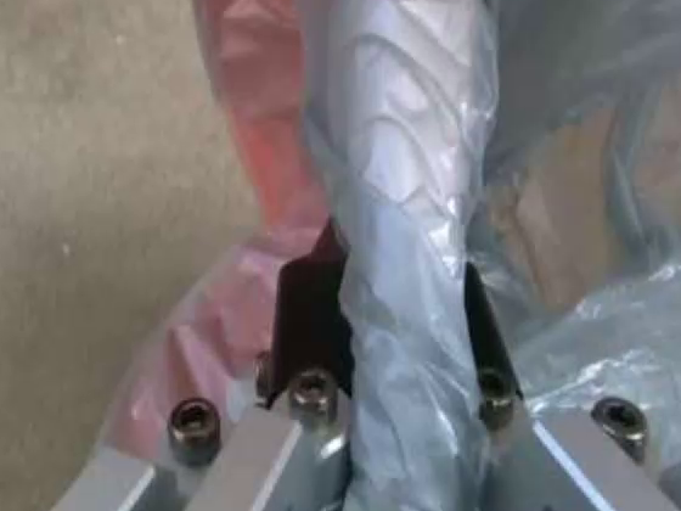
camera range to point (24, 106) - 0.360 metres.
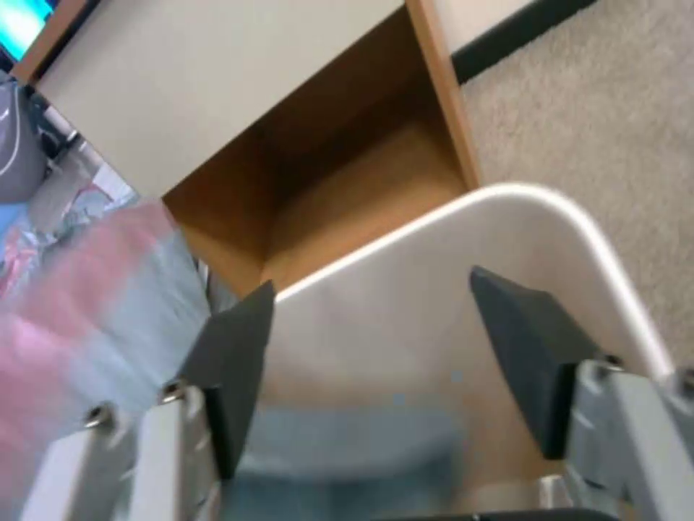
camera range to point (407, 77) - 0.693 metres.
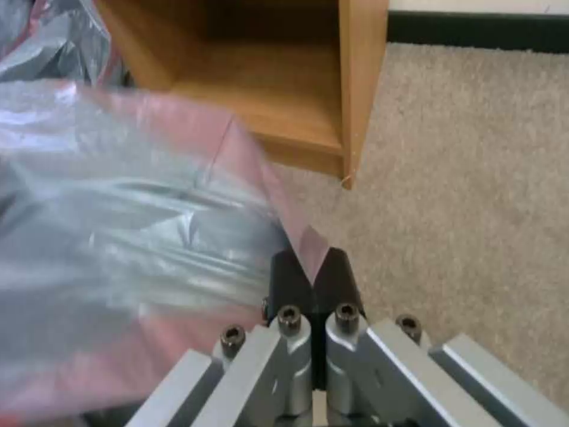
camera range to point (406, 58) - 0.606 metres.
